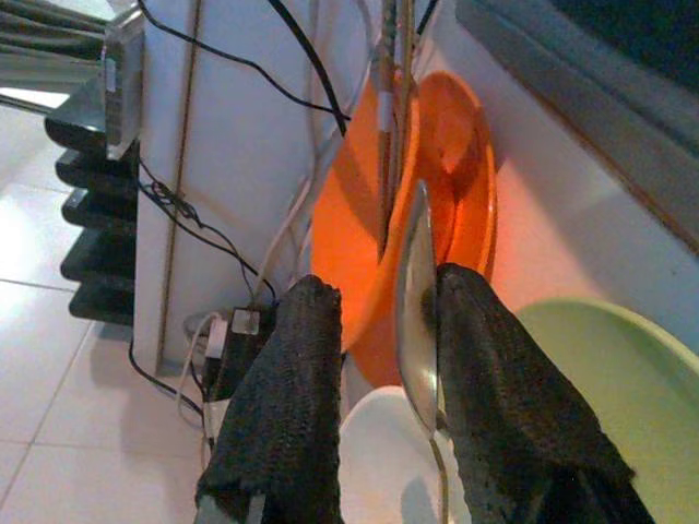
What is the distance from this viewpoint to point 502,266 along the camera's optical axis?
0.720 feet

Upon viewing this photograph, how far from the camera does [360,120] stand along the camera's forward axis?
0.325 meters

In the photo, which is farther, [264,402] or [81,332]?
[81,332]

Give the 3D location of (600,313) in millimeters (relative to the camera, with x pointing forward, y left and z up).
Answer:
(141, -80, -15)

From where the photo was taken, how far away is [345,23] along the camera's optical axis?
1.248ft

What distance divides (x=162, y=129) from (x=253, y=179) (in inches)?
4.00

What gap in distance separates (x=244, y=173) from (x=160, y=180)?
8.6 cm

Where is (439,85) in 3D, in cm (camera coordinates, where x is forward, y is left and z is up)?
(28.8, -5.7, 12.1)

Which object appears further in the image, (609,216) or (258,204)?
(258,204)

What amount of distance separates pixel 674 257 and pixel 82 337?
0.816 metres

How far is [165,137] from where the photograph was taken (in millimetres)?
423

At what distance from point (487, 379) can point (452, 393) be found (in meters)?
0.018

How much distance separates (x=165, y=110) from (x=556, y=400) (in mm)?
432

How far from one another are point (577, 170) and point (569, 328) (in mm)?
74

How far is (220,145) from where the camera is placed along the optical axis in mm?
443

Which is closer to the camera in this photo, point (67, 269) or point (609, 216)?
point (609, 216)

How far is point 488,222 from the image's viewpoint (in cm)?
22.5

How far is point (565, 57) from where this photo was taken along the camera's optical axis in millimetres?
210

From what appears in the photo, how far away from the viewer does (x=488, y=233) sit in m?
0.223

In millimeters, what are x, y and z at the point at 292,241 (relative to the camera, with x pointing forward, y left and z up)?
(531, 73, 31)

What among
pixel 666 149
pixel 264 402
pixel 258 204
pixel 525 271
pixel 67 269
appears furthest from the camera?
pixel 67 269

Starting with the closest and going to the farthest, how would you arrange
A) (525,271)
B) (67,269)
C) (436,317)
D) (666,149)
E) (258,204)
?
(436,317)
(666,149)
(525,271)
(258,204)
(67,269)

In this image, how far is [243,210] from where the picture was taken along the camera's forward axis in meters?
0.501
